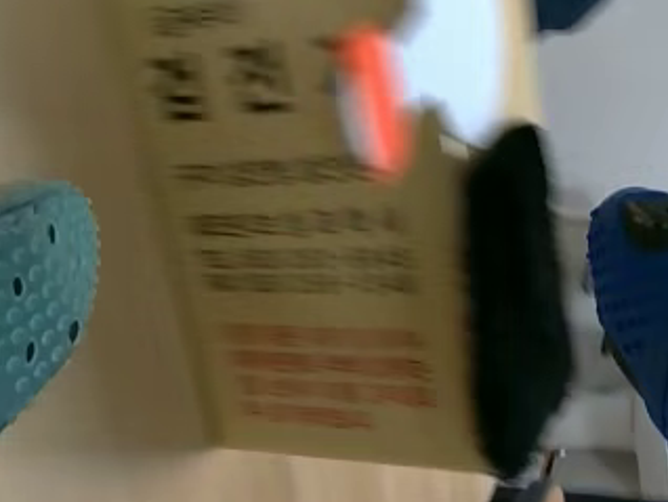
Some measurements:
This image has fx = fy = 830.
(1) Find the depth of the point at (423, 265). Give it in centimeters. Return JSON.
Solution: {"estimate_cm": 23.1}
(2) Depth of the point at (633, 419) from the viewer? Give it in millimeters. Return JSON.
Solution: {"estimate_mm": 2336}
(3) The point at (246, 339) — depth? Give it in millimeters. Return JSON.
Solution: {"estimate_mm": 274}
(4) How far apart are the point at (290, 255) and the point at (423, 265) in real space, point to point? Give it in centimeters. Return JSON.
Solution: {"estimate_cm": 4.4}
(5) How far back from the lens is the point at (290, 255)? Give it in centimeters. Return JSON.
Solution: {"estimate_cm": 25.3}
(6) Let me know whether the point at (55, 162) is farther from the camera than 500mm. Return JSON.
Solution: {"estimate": false}
